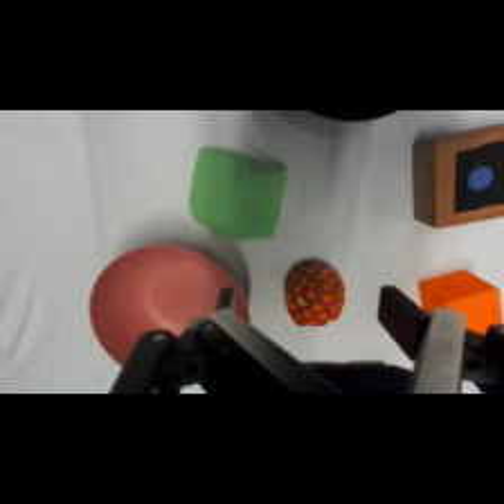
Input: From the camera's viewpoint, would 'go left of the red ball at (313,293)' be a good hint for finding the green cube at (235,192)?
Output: Yes.
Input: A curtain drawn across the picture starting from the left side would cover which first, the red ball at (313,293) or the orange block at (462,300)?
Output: The red ball.
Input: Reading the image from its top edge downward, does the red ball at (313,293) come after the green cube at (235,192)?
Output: Yes.
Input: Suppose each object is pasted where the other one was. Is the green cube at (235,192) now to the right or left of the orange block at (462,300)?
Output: Right.
